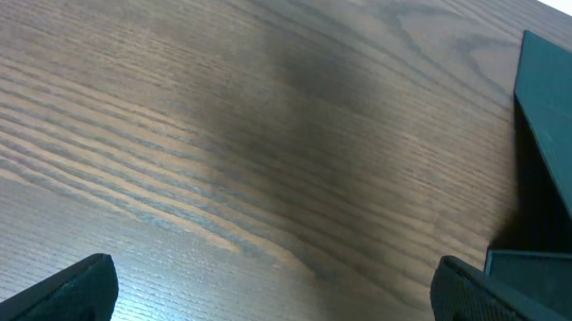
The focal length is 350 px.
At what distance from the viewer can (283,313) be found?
0.255 m

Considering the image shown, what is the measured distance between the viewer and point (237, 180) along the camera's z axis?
265 millimetres

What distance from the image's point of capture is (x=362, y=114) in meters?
0.303

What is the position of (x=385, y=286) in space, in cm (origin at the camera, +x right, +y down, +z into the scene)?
(7.8, 9.9, 27.8)

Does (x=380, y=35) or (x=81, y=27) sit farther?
(x=380, y=35)

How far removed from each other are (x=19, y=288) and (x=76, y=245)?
0.041 metres

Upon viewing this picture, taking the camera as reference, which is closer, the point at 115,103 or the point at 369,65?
the point at 115,103

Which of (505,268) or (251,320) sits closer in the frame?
(251,320)

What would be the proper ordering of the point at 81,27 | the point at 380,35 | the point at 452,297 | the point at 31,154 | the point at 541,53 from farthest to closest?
the point at 541,53, the point at 380,35, the point at 81,27, the point at 31,154, the point at 452,297

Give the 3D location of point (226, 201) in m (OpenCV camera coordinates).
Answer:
(-0.045, 0.031, 0.260)

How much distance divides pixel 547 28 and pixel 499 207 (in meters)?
0.218

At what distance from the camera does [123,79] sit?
0.847ft

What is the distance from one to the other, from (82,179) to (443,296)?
0.237 m

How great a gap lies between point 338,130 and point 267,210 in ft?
0.301

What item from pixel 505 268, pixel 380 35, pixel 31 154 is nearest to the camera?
pixel 31 154

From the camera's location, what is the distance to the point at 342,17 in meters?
0.319

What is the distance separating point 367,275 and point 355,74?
0.171m

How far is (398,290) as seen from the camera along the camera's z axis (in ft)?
0.919

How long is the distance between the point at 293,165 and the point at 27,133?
19.6 cm

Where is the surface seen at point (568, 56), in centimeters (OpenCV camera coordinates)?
(30.5, -11.2, 38.0)

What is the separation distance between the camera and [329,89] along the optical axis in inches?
11.81

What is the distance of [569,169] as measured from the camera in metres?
0.335

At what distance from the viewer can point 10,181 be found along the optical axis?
226 millimetres
